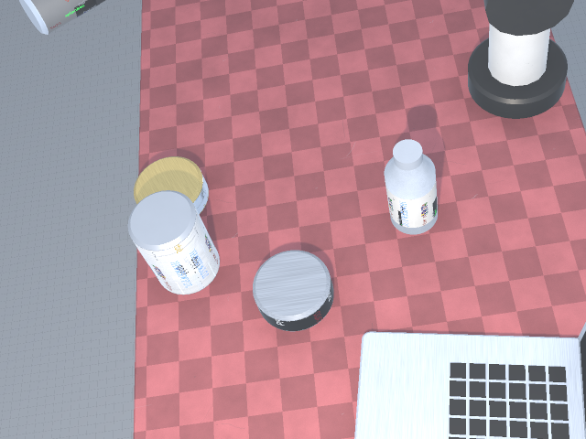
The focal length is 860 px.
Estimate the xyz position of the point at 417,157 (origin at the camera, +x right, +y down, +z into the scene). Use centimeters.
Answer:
(12.5, -6.2, 86.4)

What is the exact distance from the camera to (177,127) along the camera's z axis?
3.612ft

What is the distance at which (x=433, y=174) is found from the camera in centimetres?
89.2

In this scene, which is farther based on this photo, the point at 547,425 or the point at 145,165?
the point at 145,165

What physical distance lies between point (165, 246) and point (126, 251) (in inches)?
35.99

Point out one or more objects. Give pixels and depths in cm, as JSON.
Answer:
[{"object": "bottle", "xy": [411, 188], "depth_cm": 88.5}]

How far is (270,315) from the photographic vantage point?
2.957 feet

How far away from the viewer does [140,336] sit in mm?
952

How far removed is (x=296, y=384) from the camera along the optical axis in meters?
0.890

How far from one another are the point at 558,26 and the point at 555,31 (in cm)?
1.5

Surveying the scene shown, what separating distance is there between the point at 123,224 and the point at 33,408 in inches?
16.34

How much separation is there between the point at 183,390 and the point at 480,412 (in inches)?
12.11

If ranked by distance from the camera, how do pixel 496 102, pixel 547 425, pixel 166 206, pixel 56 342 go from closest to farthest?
pixel 547 425
pixel 166 206
pixel 496 102
pixel 56 342

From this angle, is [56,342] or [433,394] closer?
[433,394]

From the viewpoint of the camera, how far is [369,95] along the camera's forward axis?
1074mm

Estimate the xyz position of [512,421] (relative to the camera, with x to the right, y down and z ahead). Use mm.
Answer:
(210, 193, 819)

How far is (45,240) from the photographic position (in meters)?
1.818

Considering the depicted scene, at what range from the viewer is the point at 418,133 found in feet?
3.380
